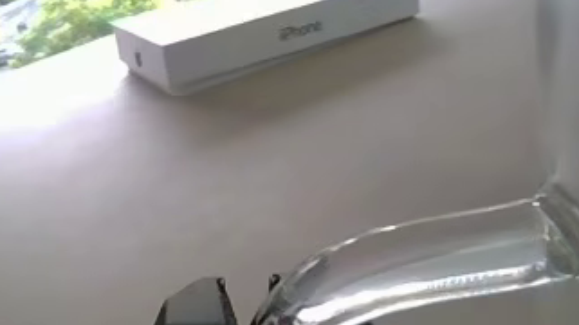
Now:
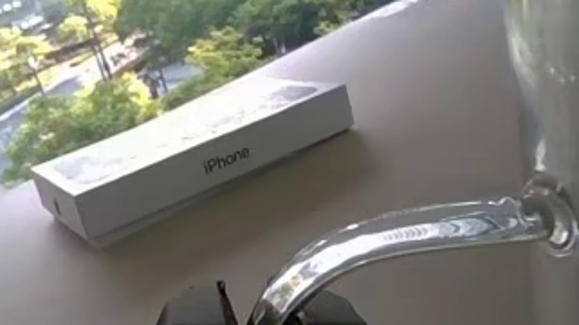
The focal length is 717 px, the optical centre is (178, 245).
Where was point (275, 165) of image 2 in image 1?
[341, 42]
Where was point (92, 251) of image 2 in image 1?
[171, 100]
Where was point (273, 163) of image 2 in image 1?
[339, 40]
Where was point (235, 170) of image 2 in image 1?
[304, 43]
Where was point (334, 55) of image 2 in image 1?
out of view
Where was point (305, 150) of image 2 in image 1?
[370, 32]
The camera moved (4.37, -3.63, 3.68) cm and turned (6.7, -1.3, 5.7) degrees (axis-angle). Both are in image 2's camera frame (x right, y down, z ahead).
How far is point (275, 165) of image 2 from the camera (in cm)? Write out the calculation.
In image 1: (341, 42)
Lens distortion: small
Without the rotation = (341, 42) rotated by (-6.7, 1.3, -5.7) degrees = (337, 114)
Parallax in x = 337 − 275 = 62 px
Pixels from centre = 337 − 178 = 159 px
Depth = (focal length × move right − pixels from centre × move ahead) / parallax = (717 × 4.37 − 159 × 3.68) / 62 = (3133.29 − 585.12) / 62 = 2548.17 / 62 = 41.1 cm
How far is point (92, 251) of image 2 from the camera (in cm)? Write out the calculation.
In image 1: (171, 100)
Lens distortion: small
Without the rotation = (171, 100) rotated by (-6.7, 1.3, -5.7) degrees = (177, 186)
Parallax in x = 177 − 92 = 85 px
Pixels from centre = 177 − 178 = -1 px
Depth = (focal length × move right − pixels from centre × move ahead) / parallax = (717 × 4.37 − (-1) × 3.68) / 85 = (3133.29 − (-3.68)) / 85 = 3136.97 / 85 = 36.9 cm
